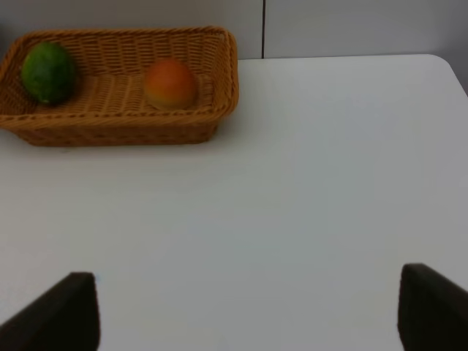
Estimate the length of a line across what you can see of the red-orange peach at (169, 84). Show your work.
Physical span ≈ 6.5 cm
Opposite edges: (144, 84), (196, 84)
Span in pixels = 196 - 144 = 52 px
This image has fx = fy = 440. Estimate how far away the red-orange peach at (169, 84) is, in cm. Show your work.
Depth = focal length · physical span / span in pixels = 440 · 6.5 / 52 = 55.0 cm
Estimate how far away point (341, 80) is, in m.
0.628
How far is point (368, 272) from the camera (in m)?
0.412
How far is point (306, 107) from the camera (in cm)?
58.8
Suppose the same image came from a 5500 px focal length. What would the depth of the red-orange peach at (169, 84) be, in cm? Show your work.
Depth = focal length · physical span / span in pixels = 5500 · 6.5 / 52 = 687.5 cm
